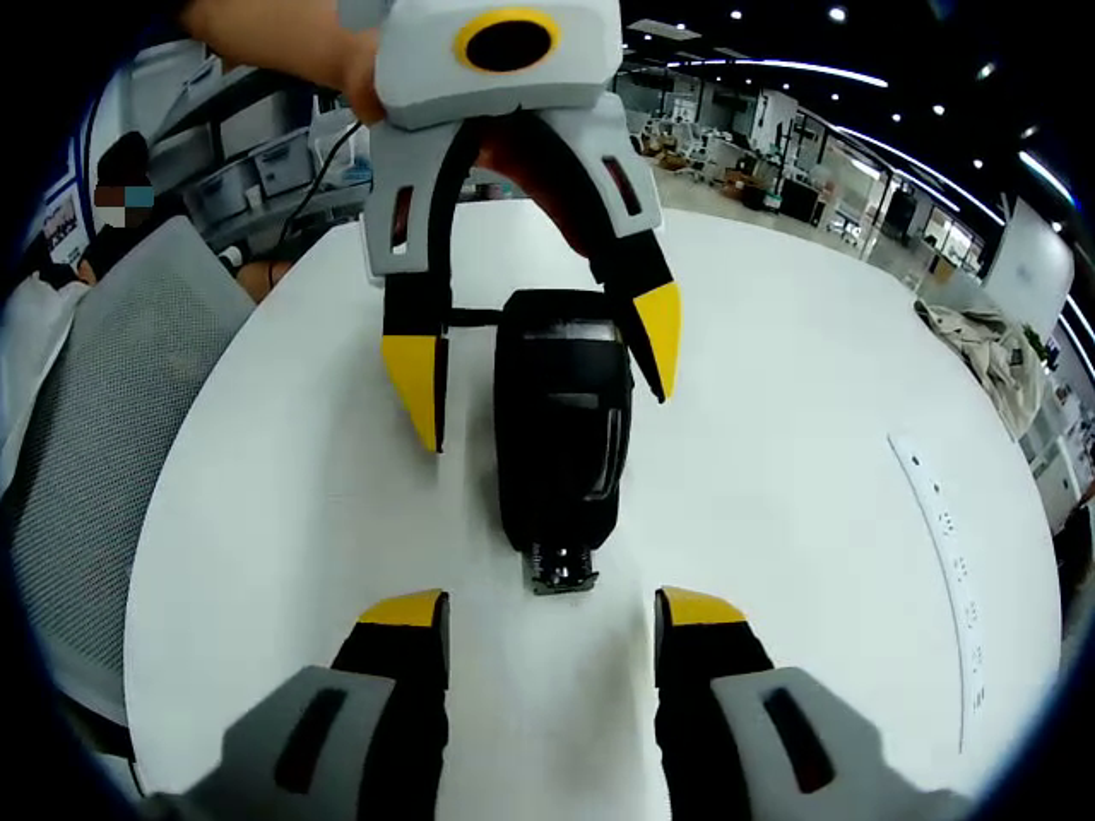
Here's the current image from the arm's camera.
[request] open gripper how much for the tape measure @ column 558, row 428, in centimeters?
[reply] 4.3
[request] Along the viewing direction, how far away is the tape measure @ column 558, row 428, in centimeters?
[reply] 10.6
